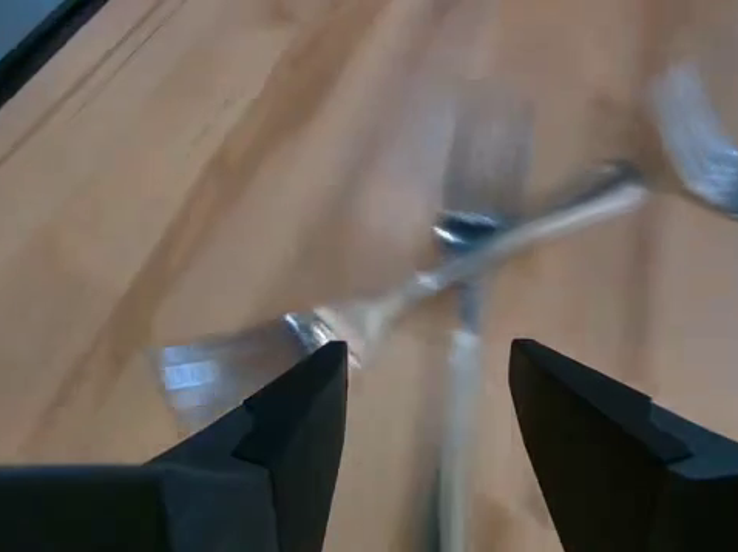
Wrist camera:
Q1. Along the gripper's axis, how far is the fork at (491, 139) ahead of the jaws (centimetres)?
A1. 12.1 centimetres.

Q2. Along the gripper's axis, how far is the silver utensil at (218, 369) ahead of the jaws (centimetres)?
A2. 4.5 centimetres.

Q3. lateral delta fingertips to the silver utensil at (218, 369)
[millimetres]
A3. Left by 65 millimetres.

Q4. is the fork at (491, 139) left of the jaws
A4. No.

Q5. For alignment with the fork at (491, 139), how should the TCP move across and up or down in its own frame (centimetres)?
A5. Right by 3.3 centimetres, up by 3.7 centimetres.

